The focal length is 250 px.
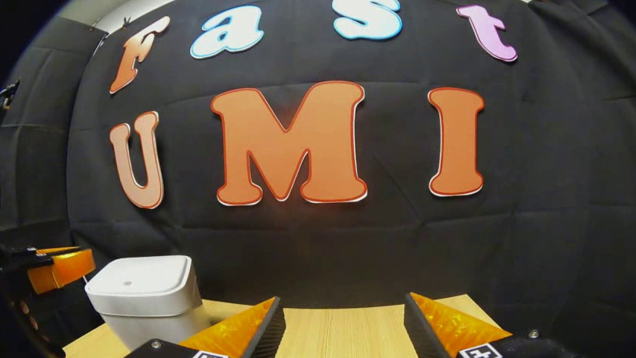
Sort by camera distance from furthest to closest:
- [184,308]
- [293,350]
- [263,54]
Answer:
[263,54], [293,350], [184,308]

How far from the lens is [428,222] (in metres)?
0.523

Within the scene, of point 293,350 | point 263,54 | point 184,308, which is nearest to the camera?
point 184,308

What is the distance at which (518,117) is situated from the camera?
46.1cm

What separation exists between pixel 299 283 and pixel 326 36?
70.9 cm

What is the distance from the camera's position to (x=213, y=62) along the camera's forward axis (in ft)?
1.756

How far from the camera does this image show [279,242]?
0.567 meters

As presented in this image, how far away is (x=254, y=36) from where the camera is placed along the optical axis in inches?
20.32

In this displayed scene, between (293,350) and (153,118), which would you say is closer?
(293,350)

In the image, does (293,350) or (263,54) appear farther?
(263,54)

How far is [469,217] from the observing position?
51.2 centimetres

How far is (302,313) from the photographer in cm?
56.1

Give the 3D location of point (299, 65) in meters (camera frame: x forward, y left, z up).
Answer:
(0.504, 0.045, 0.294)

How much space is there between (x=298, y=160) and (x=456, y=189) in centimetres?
37.0

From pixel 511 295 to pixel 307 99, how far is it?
903 mm

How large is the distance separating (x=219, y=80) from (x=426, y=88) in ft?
1.627

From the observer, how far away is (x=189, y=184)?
22.55 inches

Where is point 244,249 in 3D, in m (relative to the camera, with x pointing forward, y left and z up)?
(0.583, 0.192, -0.202)

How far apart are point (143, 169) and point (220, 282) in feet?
1.452

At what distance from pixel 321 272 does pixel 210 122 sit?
1.644ft

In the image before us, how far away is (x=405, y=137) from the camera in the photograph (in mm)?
497

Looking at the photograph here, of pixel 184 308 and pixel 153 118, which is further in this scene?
pixel 153 118

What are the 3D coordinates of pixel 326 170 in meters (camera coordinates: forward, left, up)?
(0.519, -0.018, 0.020)
